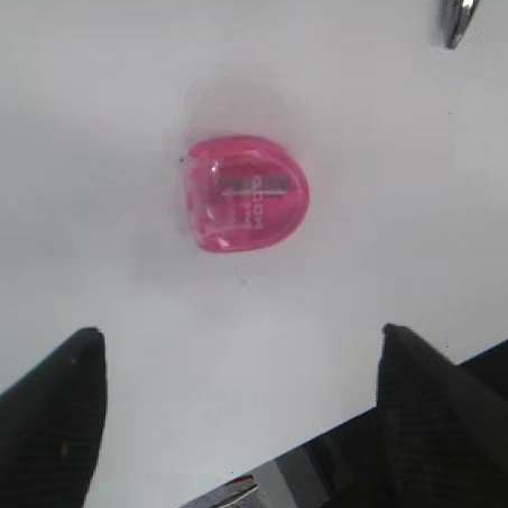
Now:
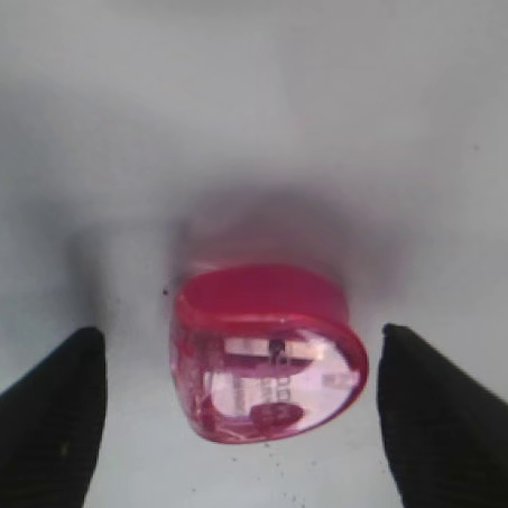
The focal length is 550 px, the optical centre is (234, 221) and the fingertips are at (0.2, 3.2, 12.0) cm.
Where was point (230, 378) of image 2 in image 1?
[225, 202]
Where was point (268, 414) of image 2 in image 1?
[249, 221]
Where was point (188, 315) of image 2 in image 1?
[198, 160]
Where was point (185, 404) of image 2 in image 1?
[194, 228]
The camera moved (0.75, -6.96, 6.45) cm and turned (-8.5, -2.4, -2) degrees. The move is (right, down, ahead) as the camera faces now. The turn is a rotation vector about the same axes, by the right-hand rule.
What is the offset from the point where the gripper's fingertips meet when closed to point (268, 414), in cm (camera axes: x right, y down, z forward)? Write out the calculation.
Same point in image 1: (249, 221)
Lens distortion: small
Corrected for the turn = (249, 221) rotated by (8.5, 2.4, 2) degrees = (274, 140)
Shift in y = 140 - 414 = -274 px
Pixels from centre = 140 - 221 = -81 px
Depth = (focal length * move down - pixels from centre * move ahead) / shift = (550 * (-6.96) - (-81) * 6.45) / (-274) = (-3828 - (-522.45)) / (-274) = -3305.55 / (-274) = 12.1 cm
Right of the camera = (x - centre x) * depth / focal length = (268 - 234) * 12.1 / 550 = 0.7 cm
Down from the camera = (y - centre y) * depth / focal length = (414 - 221) * 12.1 / 550 = 4.2 cm
Offset = (right, down, depth) - fingertips = (0.7, 4.2, 12.1) - (0.2, 3.2, 12.0) = (0.5, 1.0, 0.1) cm
Between the fingers? yes
